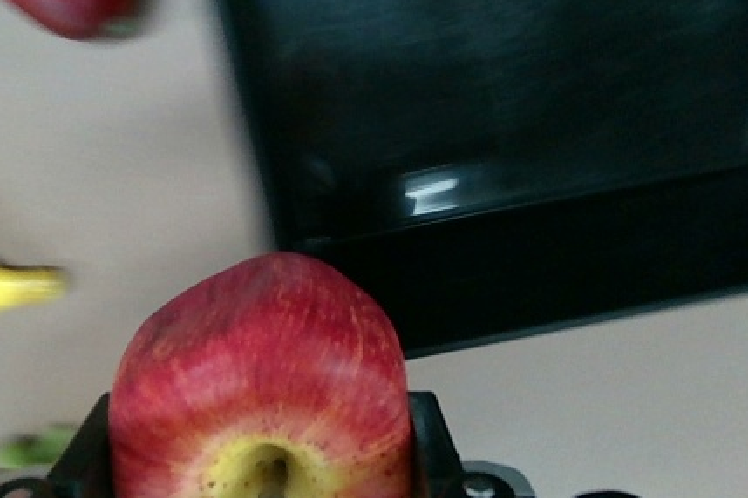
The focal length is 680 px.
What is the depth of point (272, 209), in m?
0.256
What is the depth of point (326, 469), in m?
0.132
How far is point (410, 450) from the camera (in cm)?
13.8
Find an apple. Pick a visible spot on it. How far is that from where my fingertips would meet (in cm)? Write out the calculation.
Where the fingertips would meet: at (269, 422), depth ≈ 16.4 cm
Apple: at (262, 420), depth ≈ 12.9 cm
Forward = object depth − fingertip depth = 12.9 − 16.4 = -3.5 cm
Right of the fingertips ≈ 0.1 cm
Down from the fingertips ≈ -1.4 cm
Distance = √(forward² + right² + down²) = √((-3.5)² + 0.1² + (-1.4)²) = 3.8 cm
